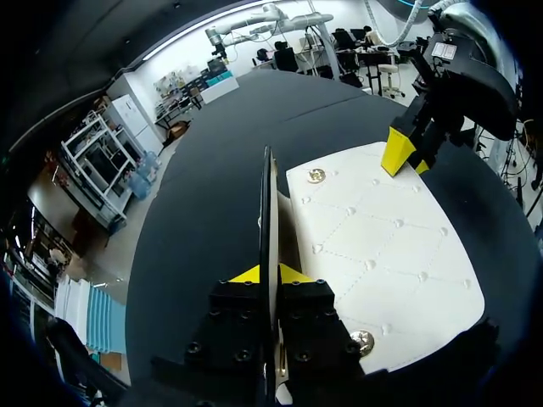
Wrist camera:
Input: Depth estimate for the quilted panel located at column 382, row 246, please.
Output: approximately 105mm
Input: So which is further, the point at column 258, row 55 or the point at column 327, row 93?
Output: the point at column 258, row 55
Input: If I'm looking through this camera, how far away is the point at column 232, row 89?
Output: approximately 1196mm
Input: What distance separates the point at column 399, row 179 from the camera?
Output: approximately 138mm
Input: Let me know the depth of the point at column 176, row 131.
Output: approximately 4125mm
